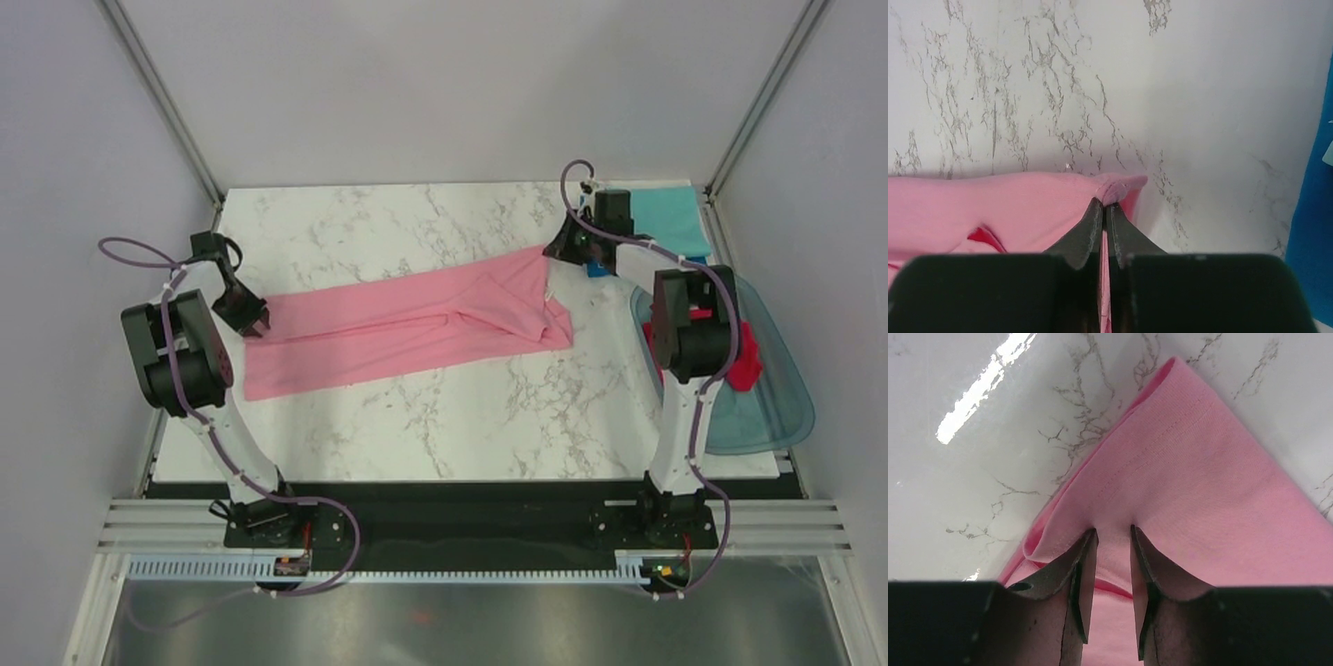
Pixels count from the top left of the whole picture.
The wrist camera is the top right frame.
L/R of the blue strip near (1311, 229) w.r.t. gripper: Right.
